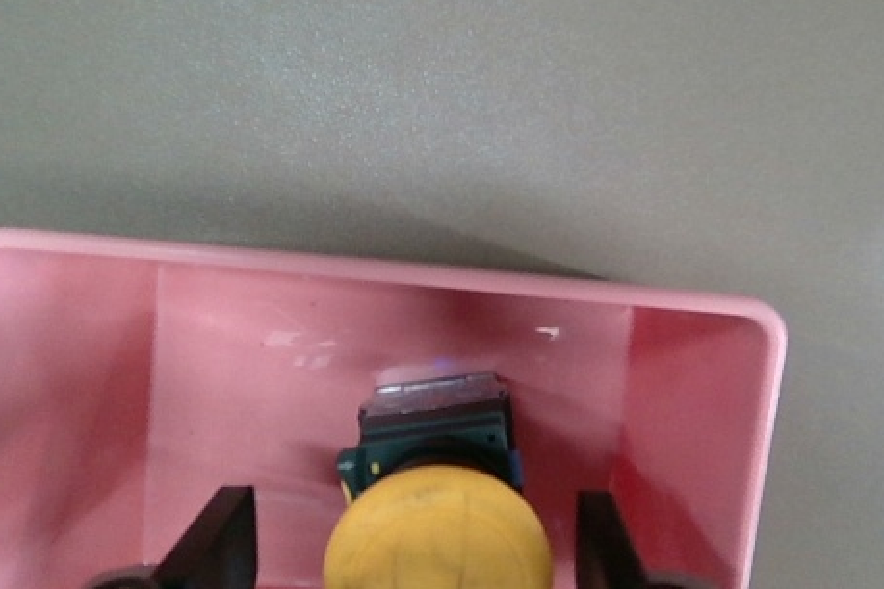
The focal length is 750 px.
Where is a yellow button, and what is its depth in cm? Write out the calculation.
Position in the image: (438, 557)
Endpoints: (324, 577), (551, 577)
Apparent span = 551 - 324 = 227 px
Actual span ≈ 3.8 cm
Depth = focal length · actual span / apparent span = 750 · 3.8 / 227 = 12.6 cm
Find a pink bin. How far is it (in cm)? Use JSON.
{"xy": [139, 376], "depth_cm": 18.9}
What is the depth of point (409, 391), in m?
0.194
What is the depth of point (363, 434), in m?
0.168
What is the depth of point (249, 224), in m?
0.195
